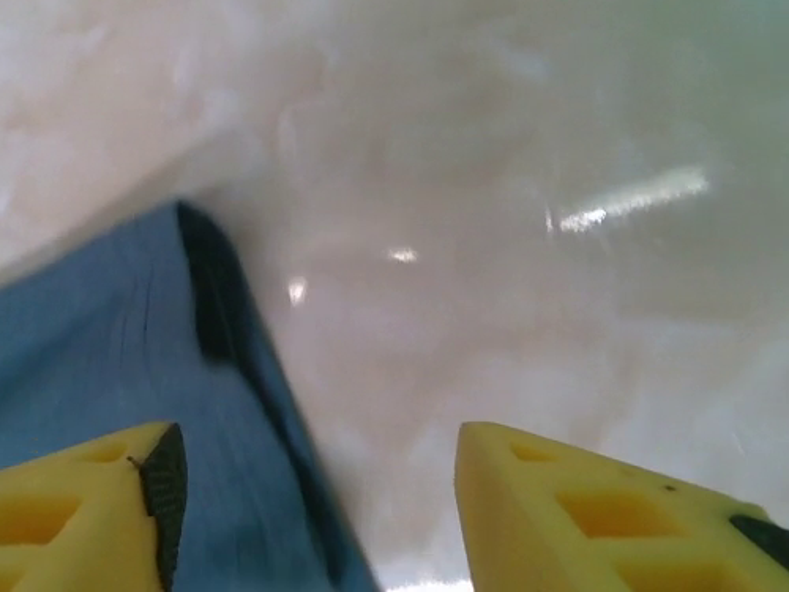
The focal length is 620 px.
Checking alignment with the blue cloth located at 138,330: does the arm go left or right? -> Left
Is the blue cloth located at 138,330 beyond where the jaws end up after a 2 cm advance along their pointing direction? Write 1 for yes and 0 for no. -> 1
